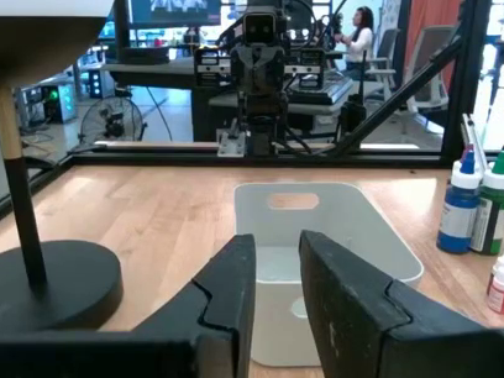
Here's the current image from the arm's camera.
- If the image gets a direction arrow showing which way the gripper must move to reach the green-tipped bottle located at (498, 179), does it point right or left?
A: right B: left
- A
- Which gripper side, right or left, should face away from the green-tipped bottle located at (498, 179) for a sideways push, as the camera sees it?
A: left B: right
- A
